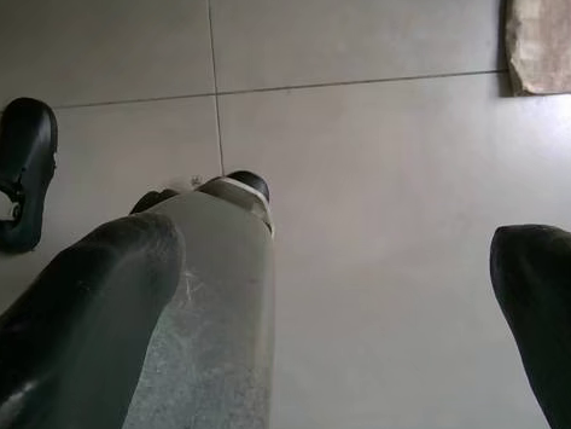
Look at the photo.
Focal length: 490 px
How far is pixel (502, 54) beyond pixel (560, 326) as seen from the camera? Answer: 20.8 inches
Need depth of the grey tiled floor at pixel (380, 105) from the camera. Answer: 24.0 inches
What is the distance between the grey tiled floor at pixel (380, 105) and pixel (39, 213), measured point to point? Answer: 18.0 inches
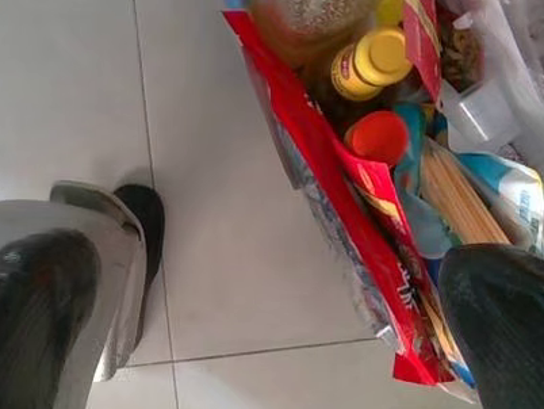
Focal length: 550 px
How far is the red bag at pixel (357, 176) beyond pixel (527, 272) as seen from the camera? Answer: 10.0 inches
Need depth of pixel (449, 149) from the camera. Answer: 14.9 inches
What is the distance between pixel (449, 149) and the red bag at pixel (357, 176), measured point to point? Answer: 3.3 inches
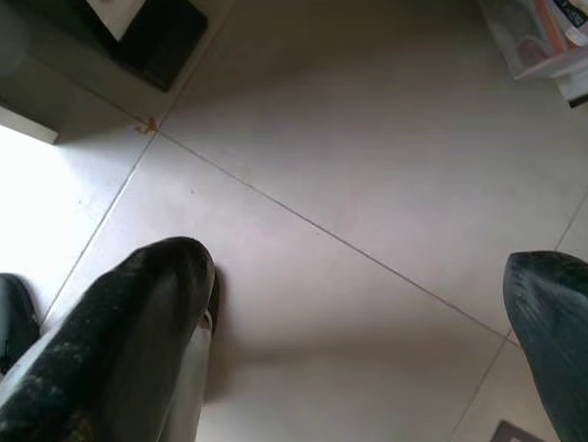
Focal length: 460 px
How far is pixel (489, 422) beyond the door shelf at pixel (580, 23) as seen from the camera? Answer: 6.9 inches
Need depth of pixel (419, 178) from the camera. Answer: 25.0 inches
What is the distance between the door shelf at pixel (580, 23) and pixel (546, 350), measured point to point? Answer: 20.2 inches
